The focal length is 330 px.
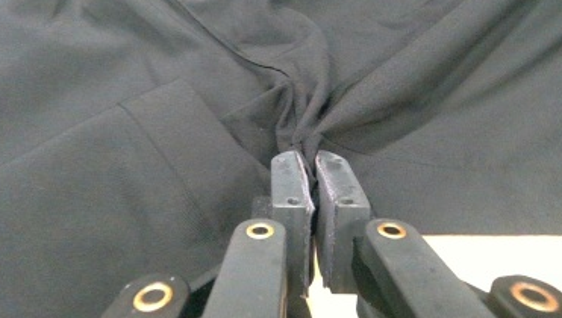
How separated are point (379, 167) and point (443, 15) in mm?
106

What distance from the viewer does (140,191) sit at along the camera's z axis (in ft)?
0.343

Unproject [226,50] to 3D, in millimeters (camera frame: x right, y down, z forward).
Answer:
(-28, -55, 165)

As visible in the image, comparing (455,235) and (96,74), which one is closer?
(455,235)

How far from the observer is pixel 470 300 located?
0.053m

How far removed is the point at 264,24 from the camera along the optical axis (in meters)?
0.174

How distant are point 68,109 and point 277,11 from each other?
116 mm

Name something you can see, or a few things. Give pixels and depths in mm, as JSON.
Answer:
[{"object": "trousers", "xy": [179, 115], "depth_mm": 129}]

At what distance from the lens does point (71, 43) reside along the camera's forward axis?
0.525 feet

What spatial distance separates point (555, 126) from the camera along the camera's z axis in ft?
0.496

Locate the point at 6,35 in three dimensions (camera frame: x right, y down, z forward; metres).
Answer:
(-0.135, -0.061, 0.158)

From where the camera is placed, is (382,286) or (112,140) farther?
(112,140)

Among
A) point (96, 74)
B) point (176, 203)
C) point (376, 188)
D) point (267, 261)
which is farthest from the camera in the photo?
point (96, 74)

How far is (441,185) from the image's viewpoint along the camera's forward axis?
0.424 ft

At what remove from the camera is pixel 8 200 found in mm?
96

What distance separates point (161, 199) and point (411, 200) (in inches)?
3.50

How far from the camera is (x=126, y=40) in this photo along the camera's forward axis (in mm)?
167
